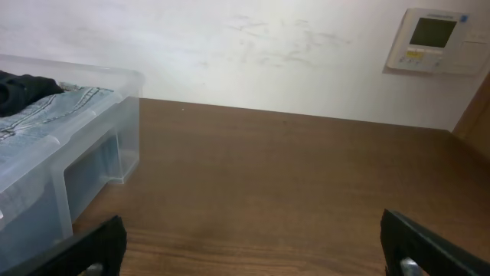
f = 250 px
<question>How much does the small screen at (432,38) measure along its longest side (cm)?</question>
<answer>Roughly 8.0cm.</answer>
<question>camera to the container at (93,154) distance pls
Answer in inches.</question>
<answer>Roughly 10.8in.</answer>
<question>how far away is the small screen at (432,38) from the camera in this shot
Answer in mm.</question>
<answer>Roughly 530mm.</answer>
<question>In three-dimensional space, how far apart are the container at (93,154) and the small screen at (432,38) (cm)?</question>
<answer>Roughly 67.1cm.</answer>
